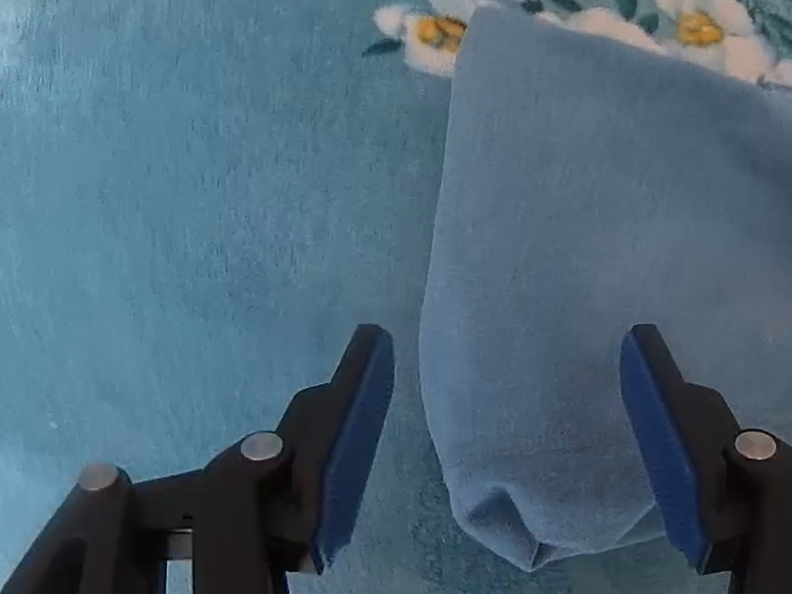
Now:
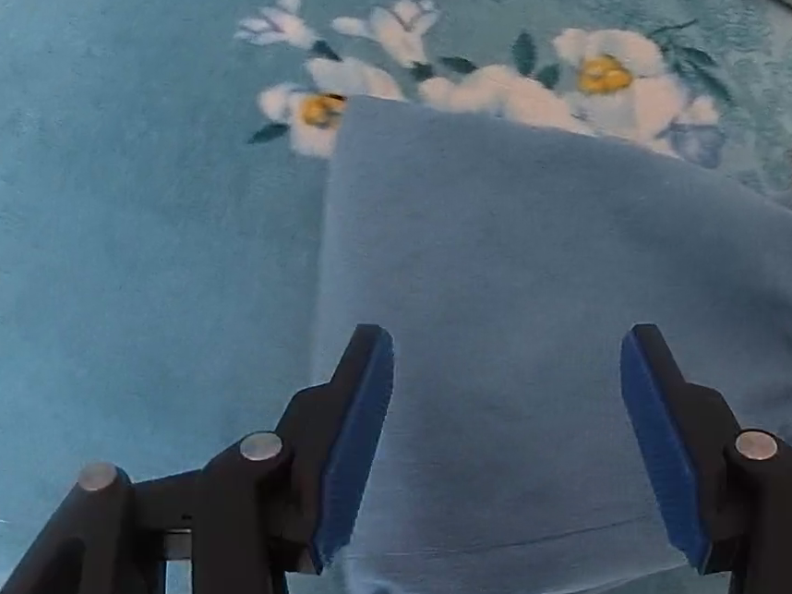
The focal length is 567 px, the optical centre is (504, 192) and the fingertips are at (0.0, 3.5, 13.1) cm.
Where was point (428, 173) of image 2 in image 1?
[553, 86]
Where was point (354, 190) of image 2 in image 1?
[479, 96]
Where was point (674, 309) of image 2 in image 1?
[774, 241]
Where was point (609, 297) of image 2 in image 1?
[717, 220]
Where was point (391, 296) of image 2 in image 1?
[506, 204]
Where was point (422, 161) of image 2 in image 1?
[546, 75]
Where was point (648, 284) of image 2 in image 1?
[754, 211]
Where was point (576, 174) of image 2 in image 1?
[689, 101]
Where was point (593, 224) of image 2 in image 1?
[704, 150]
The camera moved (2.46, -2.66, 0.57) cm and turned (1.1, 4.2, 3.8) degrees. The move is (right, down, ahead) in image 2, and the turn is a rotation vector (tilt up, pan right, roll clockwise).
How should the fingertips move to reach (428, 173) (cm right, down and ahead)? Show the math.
In image 1: (553, 86)
Lens distortion: small
With the camera's turn undone = (553, 86) rotated by (-1.1, -4.2, -3.8) degrees = (505, 96)
Parallax in x = 505 - 428 = 77 px
Pixels from centre = 505 - 504 = 1 px
Depth = (focal length * move right - pixels from centre * move ahead) / parallax = (567 * 2.46 - 1 * 0.57) / 77 = (1394.82 - 0.57) / 77 = 1394.25 / 77 = 18.1 cm
Right of the camera = (x - centre x) * depth / focal length = (428 - 504) * 18.1 / 567 = -2.4 cm
Down from the camera = (y - centre y) * depth / focal length = (173 - 192) * 18.1 / 567 = -0.6 cm
Offset = (right, down, depth) - fingertips = (-2.4, -0.6, 18.1) - (0.0, 3.5, 13.1) = (-2.4, -4.1, 5.0) cm
Is that point where the fingertips would close? no
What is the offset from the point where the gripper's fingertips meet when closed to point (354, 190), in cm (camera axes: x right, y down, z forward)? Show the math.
In image 1: (479, 96)
Lens distortion: small
With the camera's turn undone = (479, 96) rotated by (-1.1, -4.2, -3.8) degrees = (431, 110)
Parallax in y = 110 - 190 = -80 px
Pixels from centre = 110 - 192 = -82 px
Depth = (focal length * move down - pixels from centre * move ahead) / parallax = (567 * (-2.66) - (-82) * 0.57) / (-80) = (-1508.22 - (-46.74)) / (-80) = -1461.48 / (-80) = 18.3 cm
Right of the camera: about -5.0 cm
Down from the camera: about 0.0 cm
Offset = (right, down, depth) - fingertips = (-5.0, 0.0, 18.3) - (0.0, 3.5, 13.1) = (-5.0, -3.5, 5.2) cm
Is that point where the fingertips would close? no
